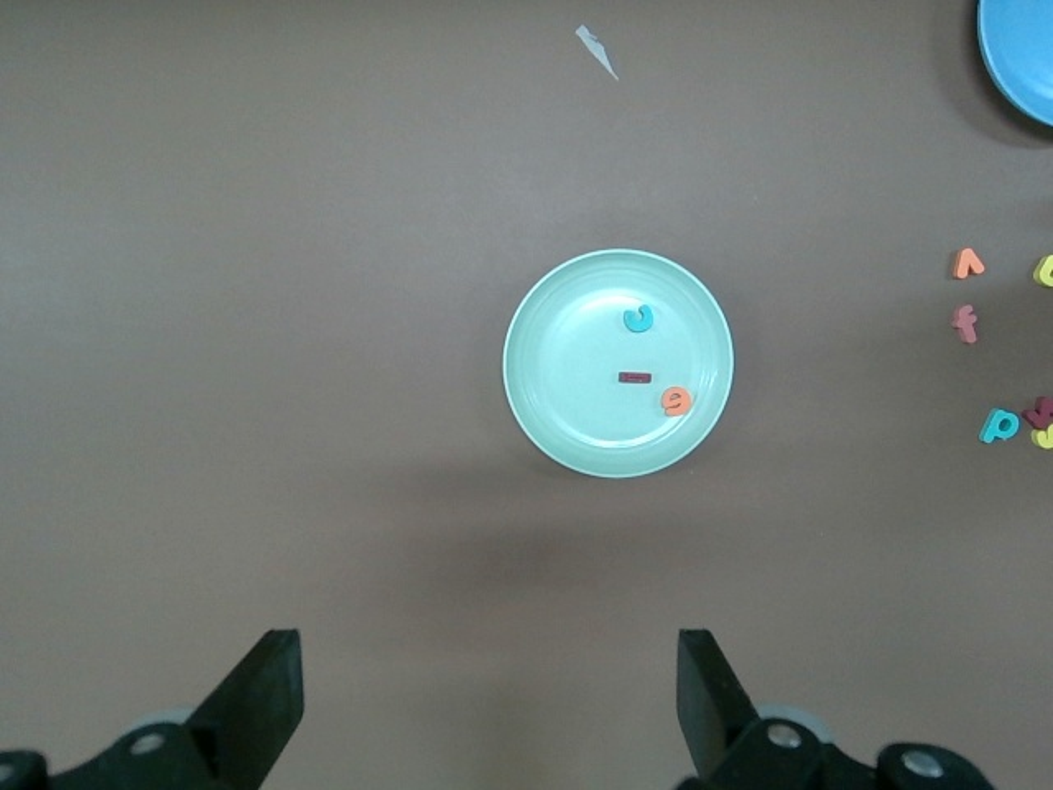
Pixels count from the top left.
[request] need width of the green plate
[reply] 19.6 cm
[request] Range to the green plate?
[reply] 56.3 cm
